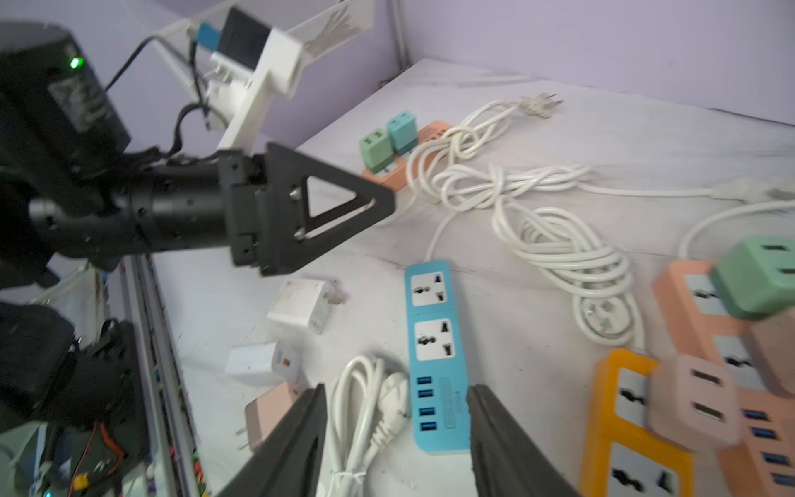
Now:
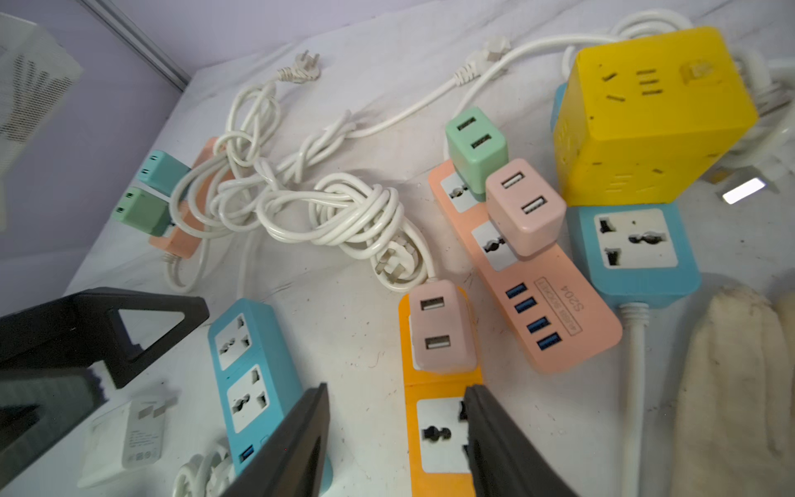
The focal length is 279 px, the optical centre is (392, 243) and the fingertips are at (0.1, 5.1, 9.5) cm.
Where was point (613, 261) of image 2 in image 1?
out of view
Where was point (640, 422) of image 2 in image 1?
out of view
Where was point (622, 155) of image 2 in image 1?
out of view
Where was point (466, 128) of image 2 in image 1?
[772, 251]
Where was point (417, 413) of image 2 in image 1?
[611, 451]
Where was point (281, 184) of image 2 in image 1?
[502, 191]
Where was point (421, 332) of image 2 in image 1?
[690, 395]
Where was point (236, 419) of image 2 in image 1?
[419, 349]
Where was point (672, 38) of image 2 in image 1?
out of view
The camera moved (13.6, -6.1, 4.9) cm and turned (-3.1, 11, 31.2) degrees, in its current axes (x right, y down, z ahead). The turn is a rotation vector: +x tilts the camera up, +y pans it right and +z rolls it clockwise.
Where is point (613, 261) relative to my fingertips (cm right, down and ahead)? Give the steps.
Match in image 1: out of view, so can't triangulate
Depth by eye ≈ 16.5 cm
Right of the camera = (x - centre x) · depth / focal length = (613 - 392) · 16.5 / 279 = 13.1 cm
Down from the camera = (y - centre y) · depth / focal length = (261 - 243) · 16.5 / 279 = 1.1 cm
From the fingertips = (right, down, depth) - fingertips = (13.1, 1.1, 16.5) - (0.1, 5.1, 9.5) = (13.0, -4.0, 7.0) cm
Between the fingers? no
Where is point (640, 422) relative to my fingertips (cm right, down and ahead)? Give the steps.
Match in image 1: out of view, so can't triangulate
Depth by eye ≈ 14.9 cm
Right of the camera ≈ 13.3 cm
Down from the camera ≈ 9.0 cm
From the fingertips = (right, down, depth) - fingertips = (13.3, 9.0, 14.9) - (0.1, 5.1, 9.5) = (13.2, 3.9, 5.4) cm
Between the fingers? no
